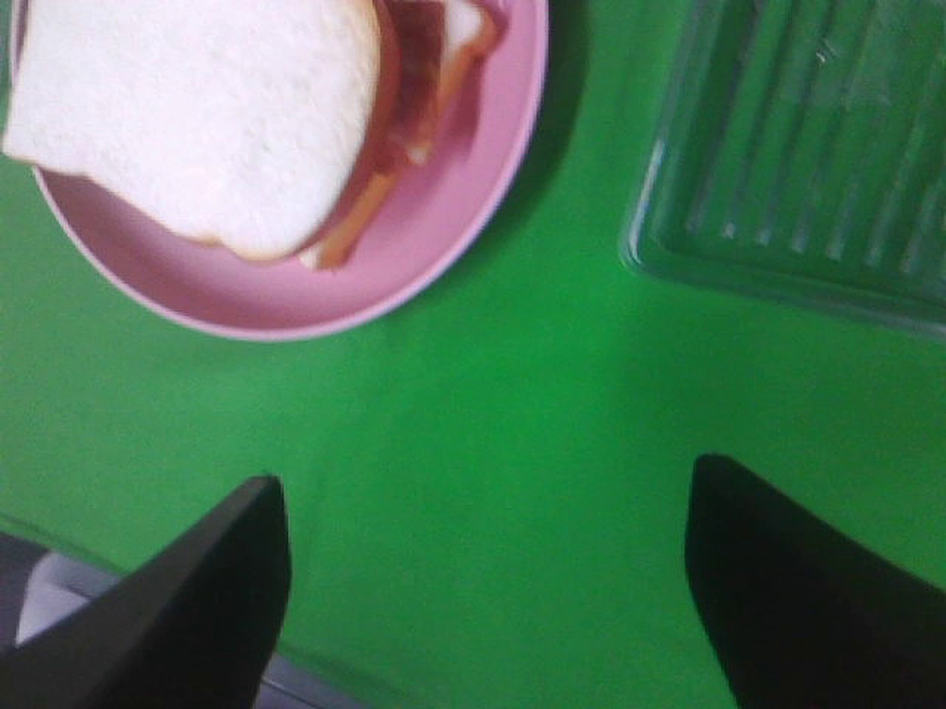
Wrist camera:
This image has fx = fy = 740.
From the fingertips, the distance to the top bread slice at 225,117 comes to 18.2 centimeters.
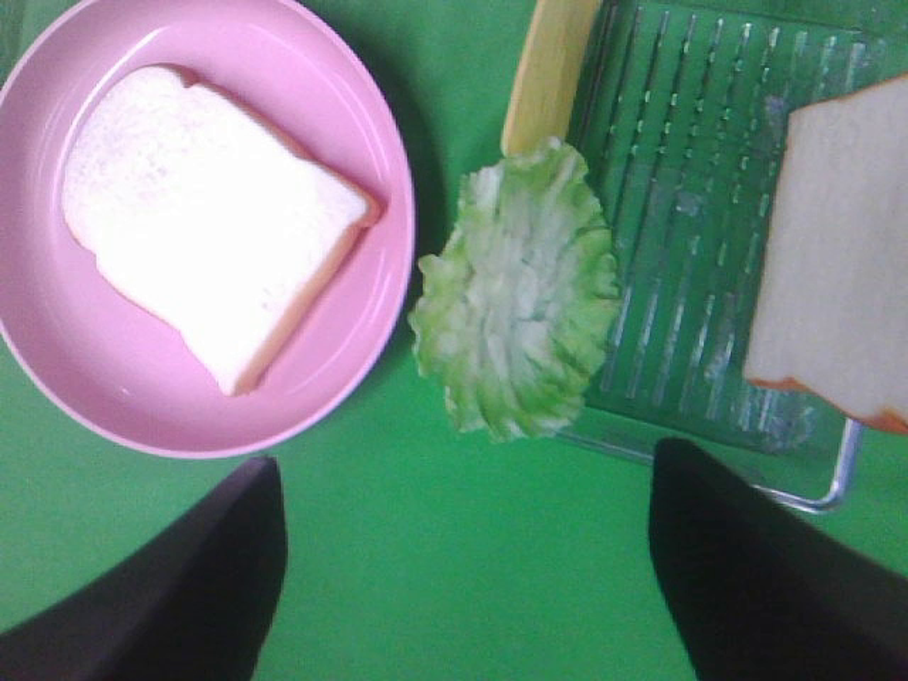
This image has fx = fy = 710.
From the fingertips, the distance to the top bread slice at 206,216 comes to 23.6 centimeters.
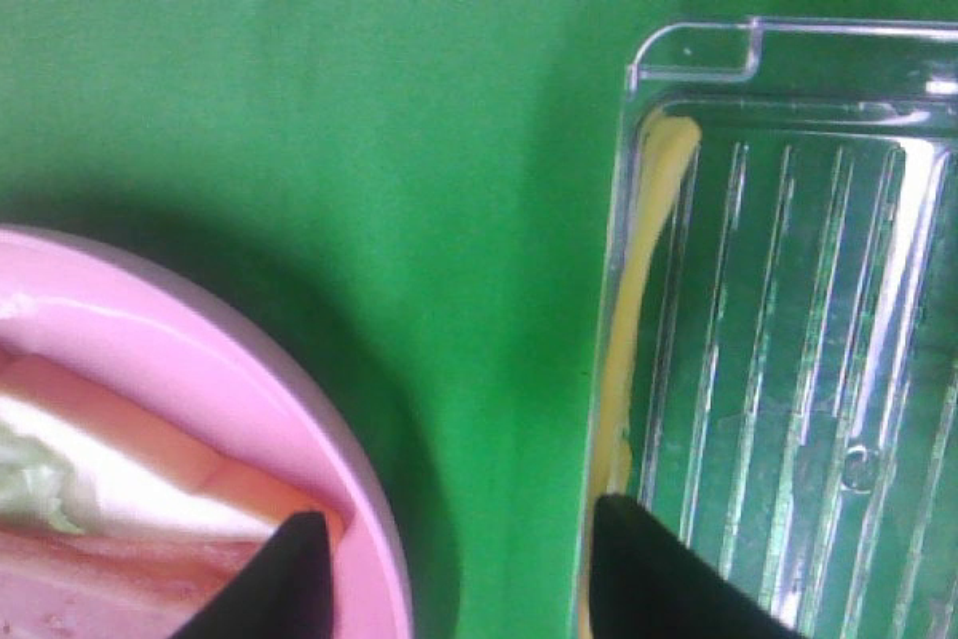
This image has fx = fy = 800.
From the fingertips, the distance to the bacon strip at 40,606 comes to 14.9 centimeters.
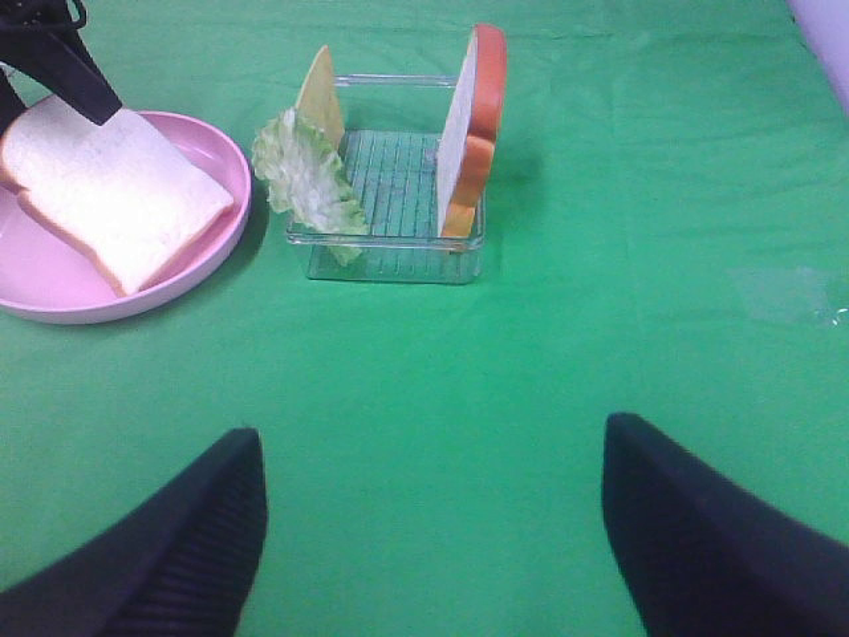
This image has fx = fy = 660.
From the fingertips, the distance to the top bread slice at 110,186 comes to 42.9 centimeters.
